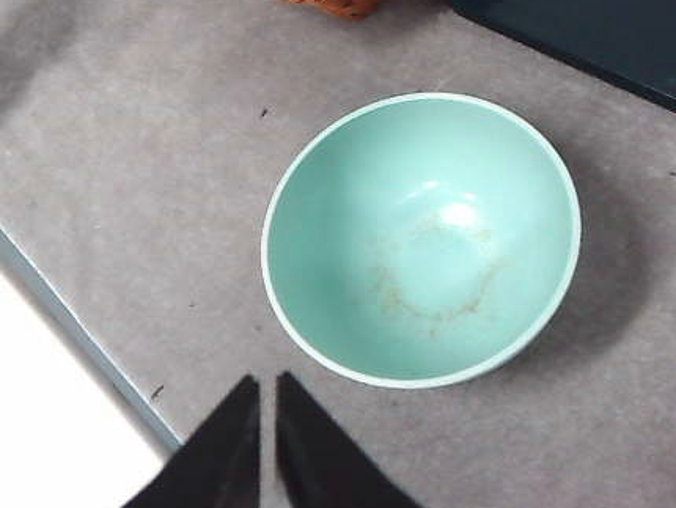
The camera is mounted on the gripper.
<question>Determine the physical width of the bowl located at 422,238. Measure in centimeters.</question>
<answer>About 12.2 centimeters.</answer>
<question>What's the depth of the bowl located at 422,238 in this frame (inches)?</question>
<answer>About 12.6 inches.</answer>
